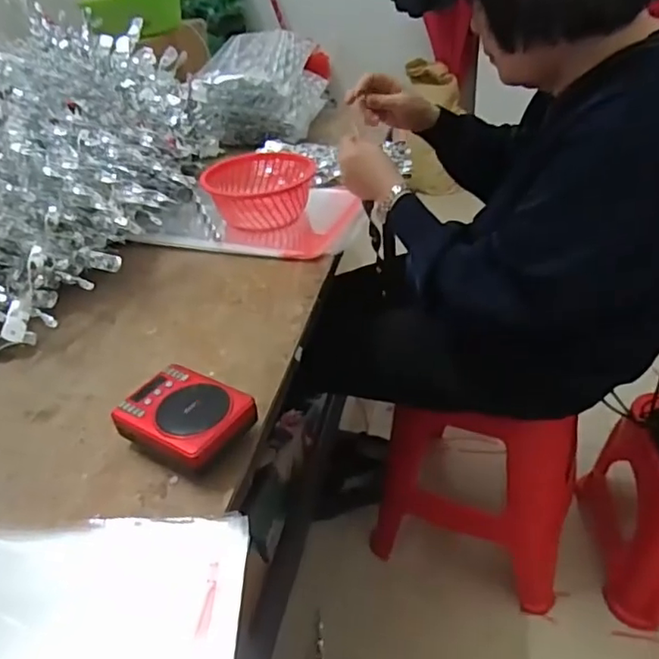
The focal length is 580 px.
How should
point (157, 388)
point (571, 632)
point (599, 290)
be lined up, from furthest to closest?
1. point (571, 632)
2. point (599, 290)
3. point (157, 388)

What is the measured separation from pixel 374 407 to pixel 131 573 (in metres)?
1.201

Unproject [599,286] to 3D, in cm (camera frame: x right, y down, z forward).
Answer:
(34.2, -5.4, 73.6)

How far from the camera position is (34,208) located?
2.661ft

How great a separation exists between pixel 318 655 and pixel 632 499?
0.670m

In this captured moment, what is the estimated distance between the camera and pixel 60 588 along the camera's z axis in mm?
443

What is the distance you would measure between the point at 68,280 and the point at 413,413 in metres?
0.636

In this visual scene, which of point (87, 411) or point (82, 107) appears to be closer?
point (87, 411)

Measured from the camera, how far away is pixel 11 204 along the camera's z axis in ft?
2.565

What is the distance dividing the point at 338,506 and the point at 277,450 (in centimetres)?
18.3

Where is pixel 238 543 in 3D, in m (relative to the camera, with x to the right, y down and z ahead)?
(-0.072, 0.169, 0.460)

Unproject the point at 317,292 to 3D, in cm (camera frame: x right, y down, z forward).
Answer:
(-1.7, -5.2, 80.3)

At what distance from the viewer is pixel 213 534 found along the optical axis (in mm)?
465

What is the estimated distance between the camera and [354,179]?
2.778ft

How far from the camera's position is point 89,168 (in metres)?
0.806

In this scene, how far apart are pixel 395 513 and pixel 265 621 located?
1.087ft

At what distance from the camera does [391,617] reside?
1.304 meters

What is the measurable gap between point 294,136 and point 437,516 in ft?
2.844

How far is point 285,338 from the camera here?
2.331ft

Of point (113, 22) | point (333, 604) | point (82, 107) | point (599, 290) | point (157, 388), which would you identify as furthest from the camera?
point (113, 22)

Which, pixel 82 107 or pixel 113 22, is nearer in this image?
pixel 82 107

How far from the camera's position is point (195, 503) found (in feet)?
1.711
